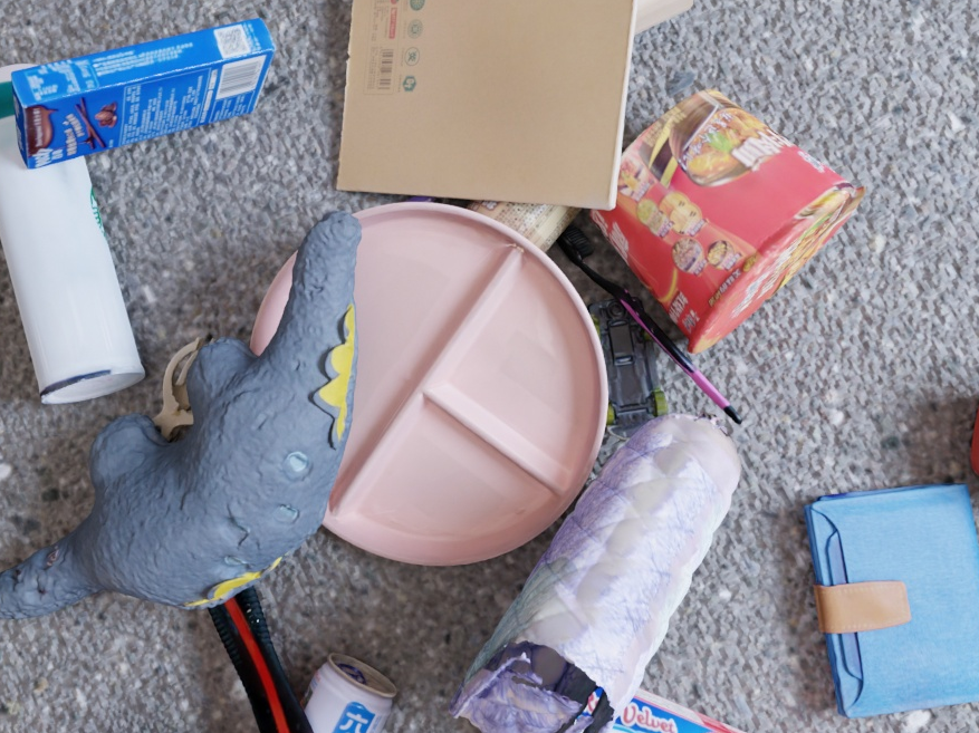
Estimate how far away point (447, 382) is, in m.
0.623
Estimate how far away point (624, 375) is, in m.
0.640
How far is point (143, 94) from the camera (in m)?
0.634
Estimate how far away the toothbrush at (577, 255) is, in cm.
63.0
